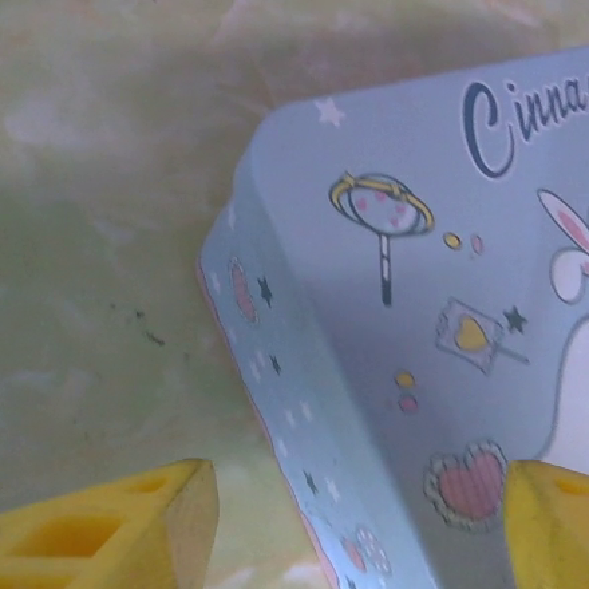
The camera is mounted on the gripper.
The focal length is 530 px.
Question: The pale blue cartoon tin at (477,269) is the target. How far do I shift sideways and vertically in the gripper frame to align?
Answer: 2.4 cm to the right; 2.4 cm up

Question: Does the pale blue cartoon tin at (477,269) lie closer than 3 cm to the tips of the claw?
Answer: no

